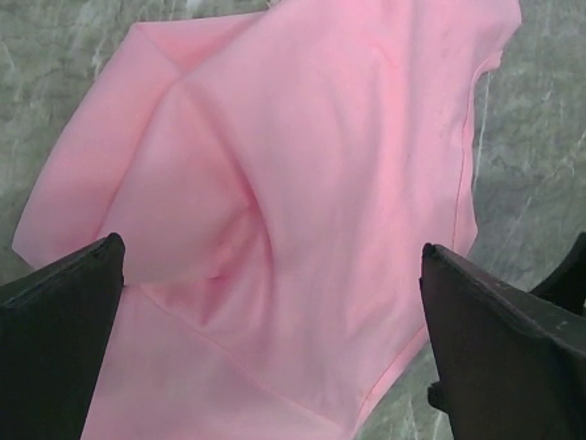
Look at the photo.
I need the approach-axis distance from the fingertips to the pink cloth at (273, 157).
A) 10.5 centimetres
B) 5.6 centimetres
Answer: A)
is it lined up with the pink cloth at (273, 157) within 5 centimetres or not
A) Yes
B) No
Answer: B)
